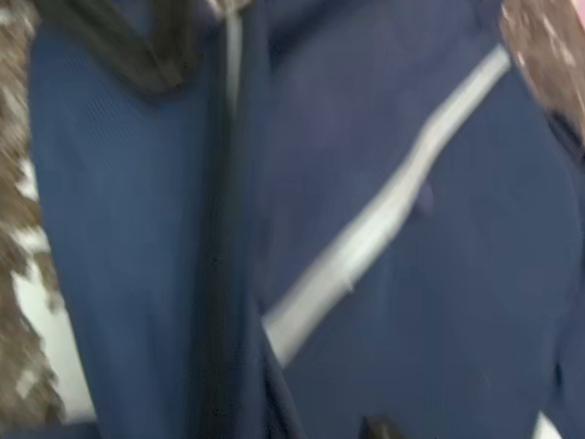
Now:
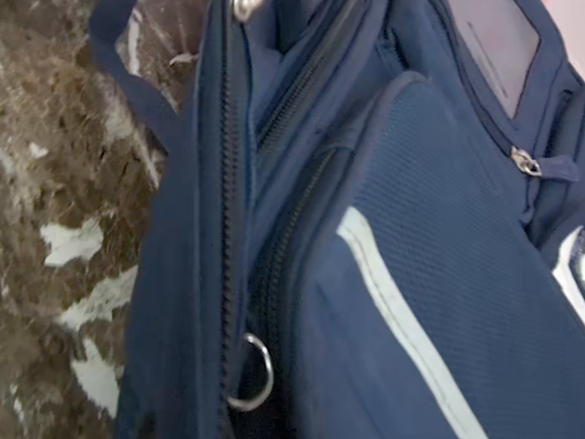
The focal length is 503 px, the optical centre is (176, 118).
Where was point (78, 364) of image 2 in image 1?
[18, 277]
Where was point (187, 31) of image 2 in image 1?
hidden
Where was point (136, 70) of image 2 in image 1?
hidden
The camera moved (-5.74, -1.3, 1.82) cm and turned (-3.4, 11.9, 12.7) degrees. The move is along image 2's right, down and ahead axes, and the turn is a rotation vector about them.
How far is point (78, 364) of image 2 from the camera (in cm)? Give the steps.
Match in image 1: (18, 277)
Lens distortion: small, but non-square pixels can throw off triangulation
Estimated depth ≈ 17.4 cm
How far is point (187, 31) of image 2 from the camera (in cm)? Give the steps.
Match in image 1: hidden, so can't triangulate
Estimated depth ≈ 26.2 cm
